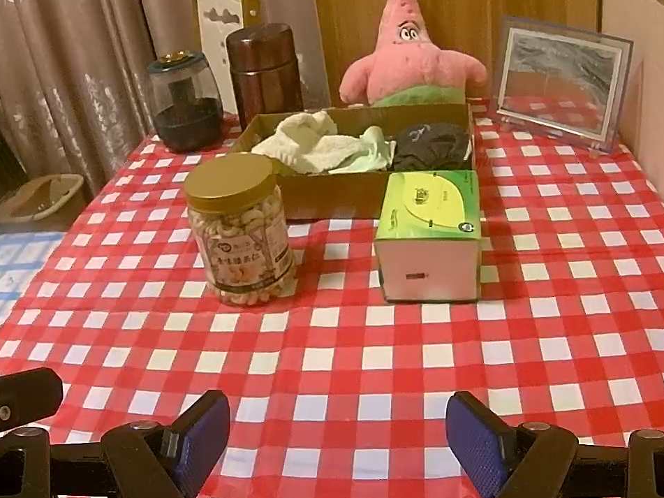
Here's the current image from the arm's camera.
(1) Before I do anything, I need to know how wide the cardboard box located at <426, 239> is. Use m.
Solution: Roughly 0.096 m.
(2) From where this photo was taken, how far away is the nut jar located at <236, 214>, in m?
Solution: Looks like 0.491 m.
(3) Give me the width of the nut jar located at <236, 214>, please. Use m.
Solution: It measures about 0.091 m.
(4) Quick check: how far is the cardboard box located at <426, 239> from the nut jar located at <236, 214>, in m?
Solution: Around 0.181 m, point to point.
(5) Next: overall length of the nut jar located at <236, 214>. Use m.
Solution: Approximately 0.157 m.
